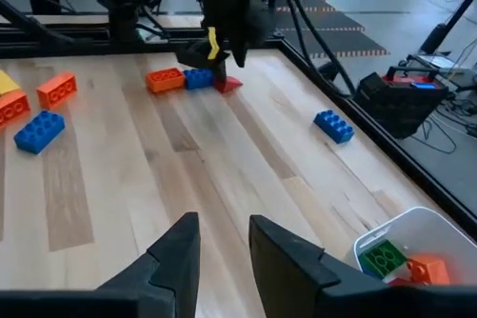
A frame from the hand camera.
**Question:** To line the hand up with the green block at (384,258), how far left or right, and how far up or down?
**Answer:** Shift 0.202 m to the right and 0.158 m down.

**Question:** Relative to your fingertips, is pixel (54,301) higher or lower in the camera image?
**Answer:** Pixel (54,301) is lower in the camera image.

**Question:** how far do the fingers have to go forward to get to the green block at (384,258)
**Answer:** About 0.198 m along the axis.

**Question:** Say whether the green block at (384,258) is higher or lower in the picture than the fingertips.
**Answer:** The green block at (384,258) is lower in the picture.

